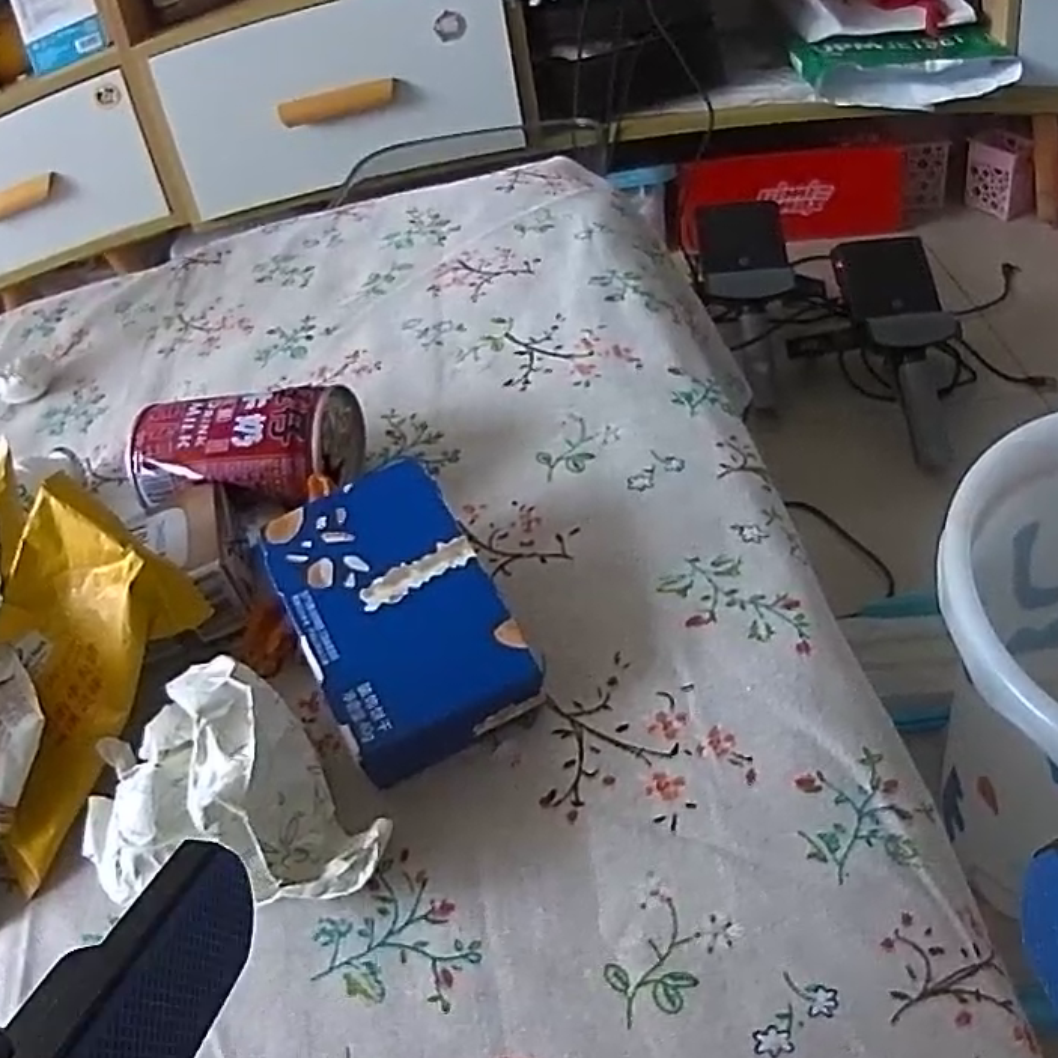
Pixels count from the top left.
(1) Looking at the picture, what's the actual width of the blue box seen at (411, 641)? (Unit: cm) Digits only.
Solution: 5.8
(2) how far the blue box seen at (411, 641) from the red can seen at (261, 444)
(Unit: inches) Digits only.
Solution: 4.3
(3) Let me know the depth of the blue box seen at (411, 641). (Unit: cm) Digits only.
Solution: 25.9
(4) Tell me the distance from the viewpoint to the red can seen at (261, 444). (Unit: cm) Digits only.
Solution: 30.9
